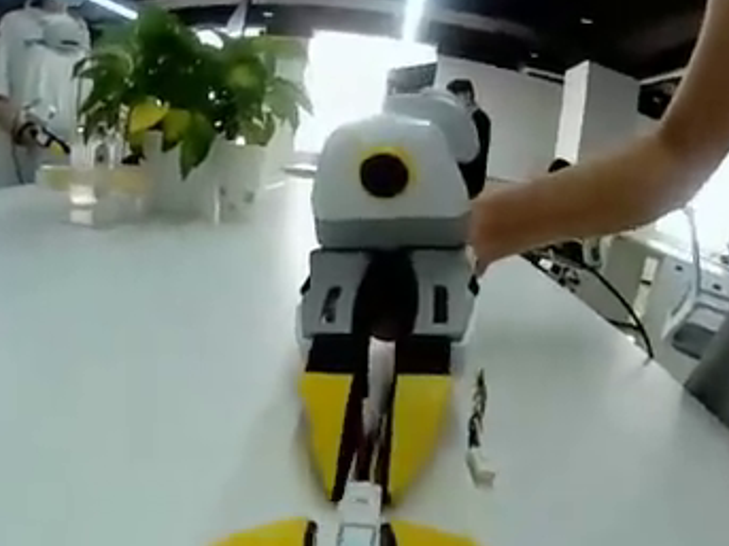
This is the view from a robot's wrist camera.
The distance from the white connectors @ [360, 508] to the point at [377, 43] is 5.70 m.
The white connectors @ [360, 508] sits 0.12 m from the camera.
Between the point at [596, 109] and the point at [587, 230], the one that comes first in depth is the point at [587, 230].
Relative to the camera, the point at [300, 5] sits at a depth of 4.92 m.
In this image, the depth of the point at [290, 18] is roughly 5.00 m.
